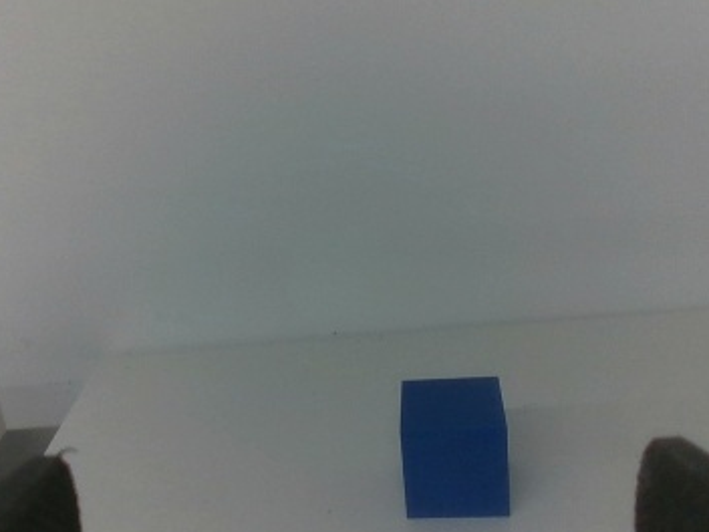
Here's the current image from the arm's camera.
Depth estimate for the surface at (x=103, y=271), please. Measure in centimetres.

63.4 centimetres

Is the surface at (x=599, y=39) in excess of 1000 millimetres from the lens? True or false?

false

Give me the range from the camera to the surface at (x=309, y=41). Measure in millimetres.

574 millimetres

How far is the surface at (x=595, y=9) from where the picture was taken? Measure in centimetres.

56.5 centimetres

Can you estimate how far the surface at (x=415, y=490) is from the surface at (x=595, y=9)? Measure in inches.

12.4 inches

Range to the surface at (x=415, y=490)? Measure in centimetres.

44.1 centimetres

